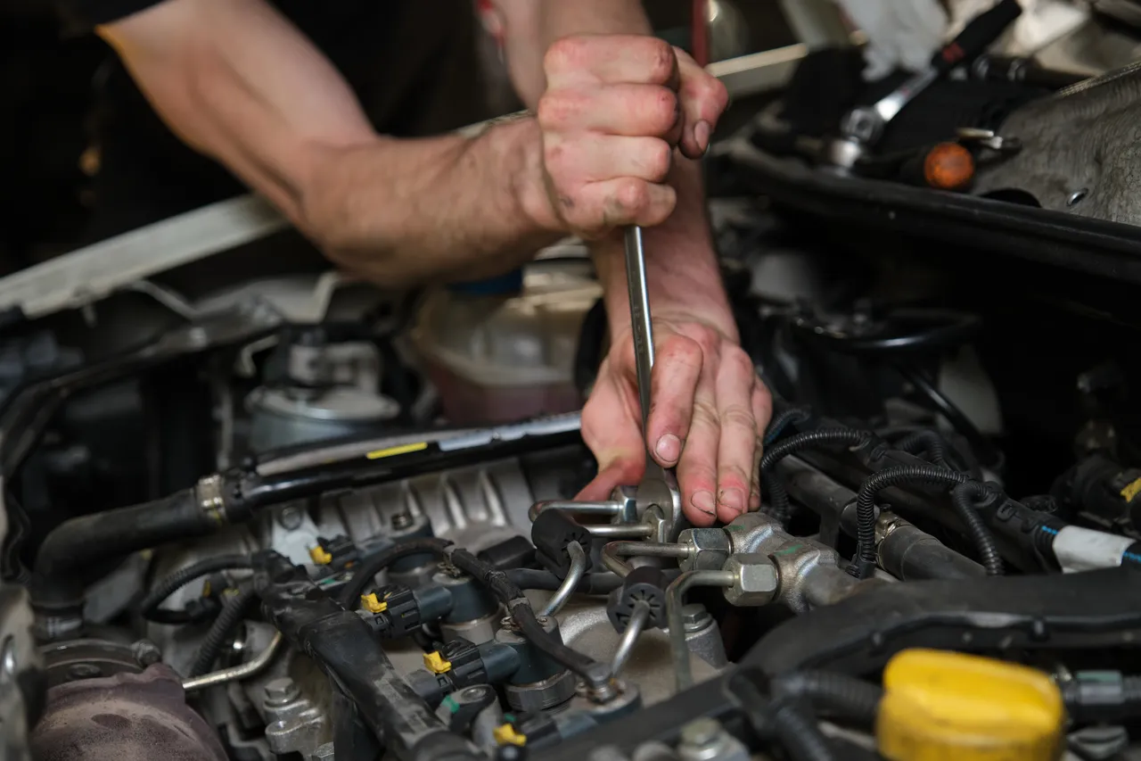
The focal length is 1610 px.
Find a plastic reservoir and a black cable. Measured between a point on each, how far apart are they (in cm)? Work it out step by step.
Plastic reservoir: pixel (505, 342), depth ≈ 112.7 cm
Black cable: pixel (529, 619), depth ≈ 70.1 cm
Offset in the image plane ≈ 13.4 cm
Depth offset = 112.7 - 70.1 = 42.6 cm
Straight-line distance = sqrt(offset in the image plane^2 + depth offset^2) = sqrt(13.4^2 + 42.6^2) = 44.7 cm
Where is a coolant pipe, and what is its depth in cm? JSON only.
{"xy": [107, 546], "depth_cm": 86.0}
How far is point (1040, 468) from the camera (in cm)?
94.0
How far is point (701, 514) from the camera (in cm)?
77.5
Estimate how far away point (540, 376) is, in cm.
110.5
